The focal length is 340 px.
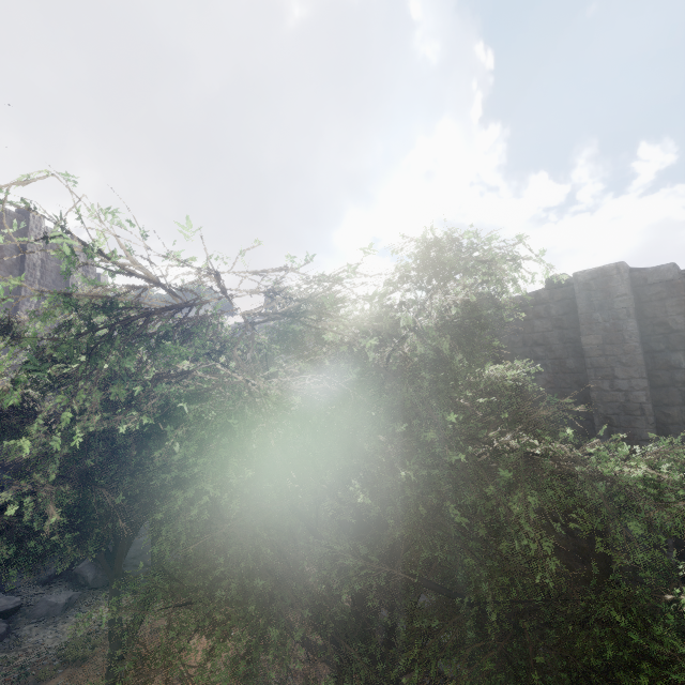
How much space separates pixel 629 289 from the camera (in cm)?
964

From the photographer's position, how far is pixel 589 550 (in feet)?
33.1

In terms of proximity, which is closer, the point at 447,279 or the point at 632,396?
the point at 447,279

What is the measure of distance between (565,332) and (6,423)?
1568cm

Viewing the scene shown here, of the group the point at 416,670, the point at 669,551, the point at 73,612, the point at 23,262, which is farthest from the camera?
the point at 23,262

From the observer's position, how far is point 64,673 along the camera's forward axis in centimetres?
1038

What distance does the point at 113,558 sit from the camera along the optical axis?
1020cm

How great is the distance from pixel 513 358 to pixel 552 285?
2775 millimetres

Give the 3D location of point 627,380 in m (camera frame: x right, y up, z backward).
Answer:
(7.90, -1.05, -9.48)

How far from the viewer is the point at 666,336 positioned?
924cm

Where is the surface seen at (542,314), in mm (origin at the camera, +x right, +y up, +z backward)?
(6825, 970, -11711)

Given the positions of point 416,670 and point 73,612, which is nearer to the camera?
point 416,670

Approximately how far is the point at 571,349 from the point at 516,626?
29.7 feet

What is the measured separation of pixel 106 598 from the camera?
1397cm

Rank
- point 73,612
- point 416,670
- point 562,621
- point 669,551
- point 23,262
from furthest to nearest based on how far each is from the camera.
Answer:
point 23,262 → point 73,612 → point 669,551 → point 562,621 → point 416,670

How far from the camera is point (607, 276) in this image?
10031 mm

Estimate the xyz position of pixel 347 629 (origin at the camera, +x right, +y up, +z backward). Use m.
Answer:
(0.07, -4.43, -5.28)

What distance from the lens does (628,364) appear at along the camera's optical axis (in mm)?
9492

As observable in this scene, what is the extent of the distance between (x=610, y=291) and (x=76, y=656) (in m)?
19.9

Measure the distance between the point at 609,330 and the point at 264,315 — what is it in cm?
1100

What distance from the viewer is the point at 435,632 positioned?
4.97 metres

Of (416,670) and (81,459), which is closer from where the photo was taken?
(416,670)

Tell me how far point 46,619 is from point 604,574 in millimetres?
18946
